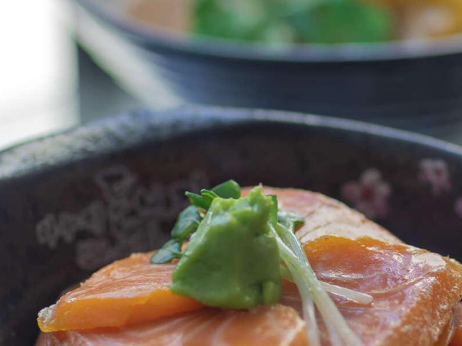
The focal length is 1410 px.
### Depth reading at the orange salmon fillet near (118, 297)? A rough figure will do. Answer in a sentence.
The picture puts the orange salmon fillet near (118, 297) at a depth of 26 cm.

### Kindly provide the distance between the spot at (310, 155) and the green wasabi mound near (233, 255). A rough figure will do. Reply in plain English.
Straight-line distance, the spot at (310, 155) to the green wasabi mound near (233, 255): 8 cm.

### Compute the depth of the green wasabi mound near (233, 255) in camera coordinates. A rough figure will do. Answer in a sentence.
From the lens, the green wasabi mound near (233, 255) is about 25 cm away.

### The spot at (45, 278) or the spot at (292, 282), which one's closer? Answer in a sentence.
In the comparison between the spot at (292, 282) and the spot at (45, 278), the closer to the camera is the spot at (292, 282).

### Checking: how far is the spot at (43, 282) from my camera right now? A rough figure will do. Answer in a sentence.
Seen from the camera, the spot at (43, 282) lies at a depth of 31 cm.

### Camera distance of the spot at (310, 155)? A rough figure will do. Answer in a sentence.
Judging by eye, the spot at (310, 155) is 33 cm from the camera.

